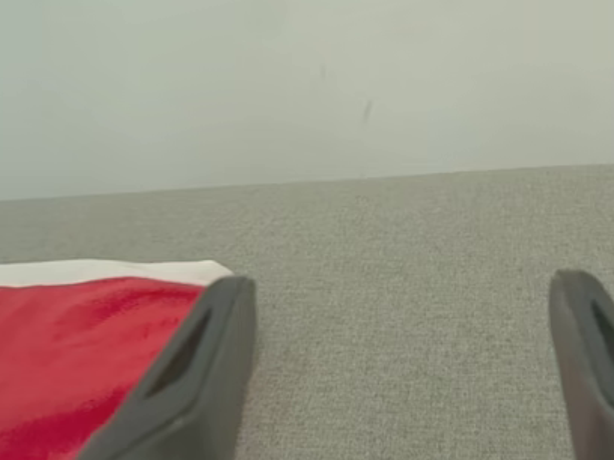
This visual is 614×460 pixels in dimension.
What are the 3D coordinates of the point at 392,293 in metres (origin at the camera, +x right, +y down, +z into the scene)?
(0.039, 0.029, 0.331)

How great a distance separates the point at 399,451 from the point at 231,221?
0.226m

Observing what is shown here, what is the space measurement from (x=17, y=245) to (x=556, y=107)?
41.3 cm

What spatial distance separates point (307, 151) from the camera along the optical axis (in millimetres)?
675

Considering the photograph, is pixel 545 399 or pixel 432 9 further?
pixel 432 9

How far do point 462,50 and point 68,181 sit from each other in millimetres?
395

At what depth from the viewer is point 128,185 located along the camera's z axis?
2.419ft

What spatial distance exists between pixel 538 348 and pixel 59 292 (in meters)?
0.183

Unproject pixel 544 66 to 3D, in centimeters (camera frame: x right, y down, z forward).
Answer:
(19.4, -13.4, 58.9)

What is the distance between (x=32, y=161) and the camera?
75.5 centimetres

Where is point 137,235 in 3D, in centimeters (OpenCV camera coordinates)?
(-9.4, 0.4, 44.6)

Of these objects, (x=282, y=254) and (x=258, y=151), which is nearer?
(x=282, y=254)

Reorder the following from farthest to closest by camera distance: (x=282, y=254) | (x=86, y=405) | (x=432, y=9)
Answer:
(x=432, y=9) > (x=282, y=254) > (x=86, y=405)

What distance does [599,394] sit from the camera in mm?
82

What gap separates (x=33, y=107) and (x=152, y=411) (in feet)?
2.277

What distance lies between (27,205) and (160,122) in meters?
0.187

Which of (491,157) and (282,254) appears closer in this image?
(282,254)

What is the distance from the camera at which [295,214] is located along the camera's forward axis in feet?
1.455

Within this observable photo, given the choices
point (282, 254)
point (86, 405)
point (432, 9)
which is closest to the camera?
point (86, 405)

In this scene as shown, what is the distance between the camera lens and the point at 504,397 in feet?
0.844

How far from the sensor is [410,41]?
2.003ft

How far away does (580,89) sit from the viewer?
1.929 feet

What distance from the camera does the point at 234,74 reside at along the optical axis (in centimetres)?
66.4
